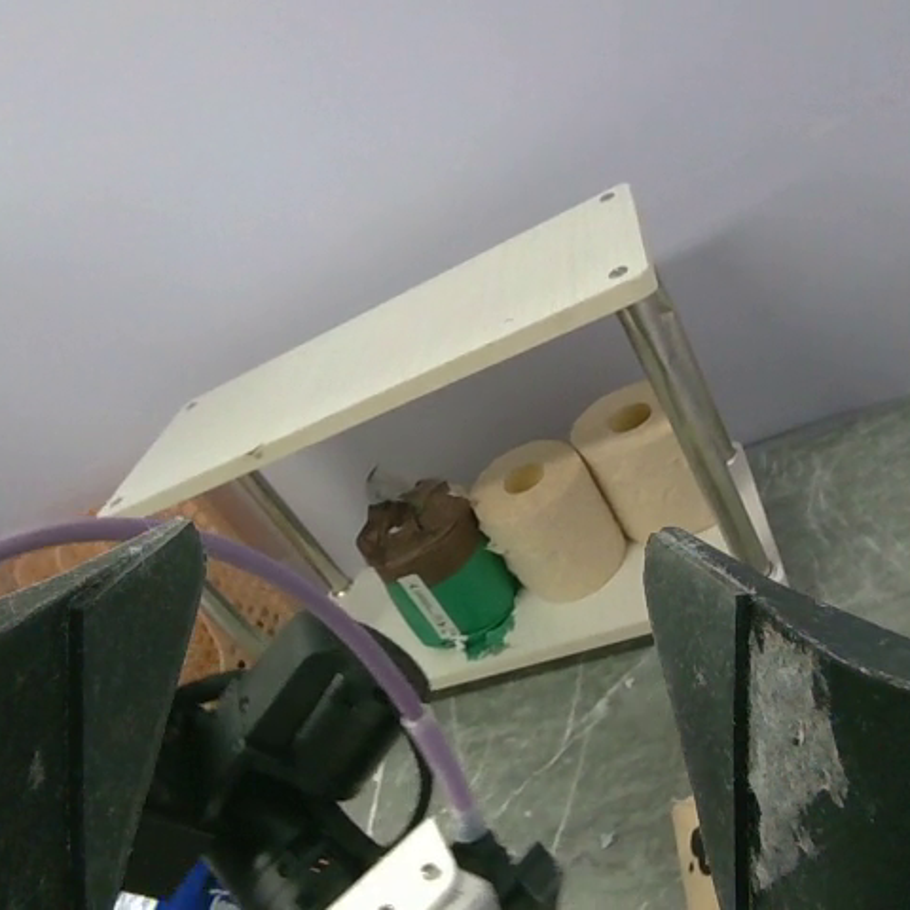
Input: From this photo, how wide is the kraft roll at (x=545, y=516)?
Output: Approximately 103mm.
Input: What's the depth of the metal leg at (x=651, y=321) in this frame?
Output: Estimated at 478mm.
Input: What is the length of the kraft roll at (x=545, y=516) at its widest or tallest, whichever is longer?
Output: Approximately 152mm.
Input: How far away from the viewer does the kraft roll at (x=545, y=516) sit?
Output: That's 637mm.
Input: I want to know how far the kraft roll at (x=545, y=516) is from the metal leg at (x=651, y=321).
Output: About 217mm apart.
